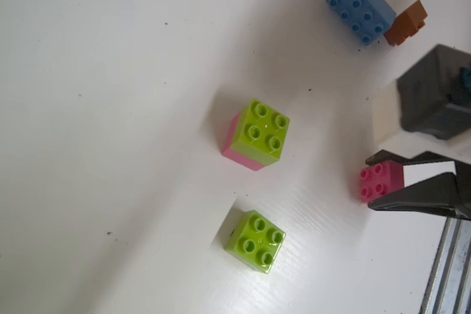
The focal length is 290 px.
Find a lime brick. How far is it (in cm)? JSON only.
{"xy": [255, 242], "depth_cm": 20.1}
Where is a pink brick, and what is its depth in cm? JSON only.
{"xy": [381, 178], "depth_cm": 25.5}
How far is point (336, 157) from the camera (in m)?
0.27
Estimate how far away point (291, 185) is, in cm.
24.3
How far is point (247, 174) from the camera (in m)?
0.23
